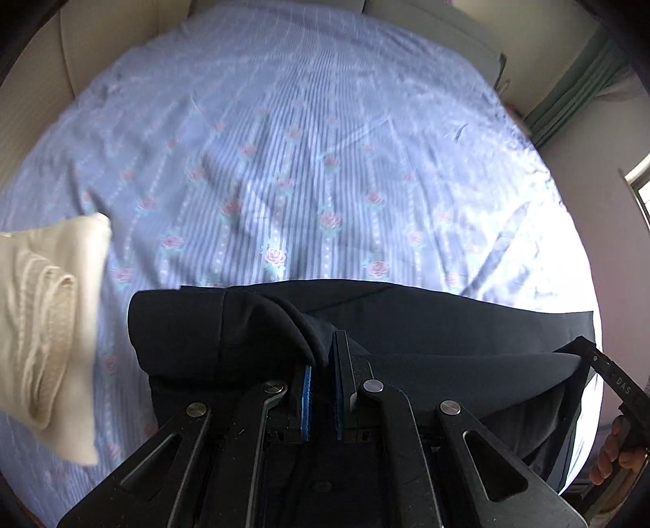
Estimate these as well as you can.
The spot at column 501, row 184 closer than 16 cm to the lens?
No.
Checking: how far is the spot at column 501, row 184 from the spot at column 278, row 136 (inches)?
17.6 in.
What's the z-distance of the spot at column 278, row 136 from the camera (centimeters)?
27.4 cm.
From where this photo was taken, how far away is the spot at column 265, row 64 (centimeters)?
36.2 cm.
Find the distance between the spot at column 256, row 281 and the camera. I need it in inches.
8.1 in.
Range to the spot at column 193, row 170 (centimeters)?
23.0 cm.
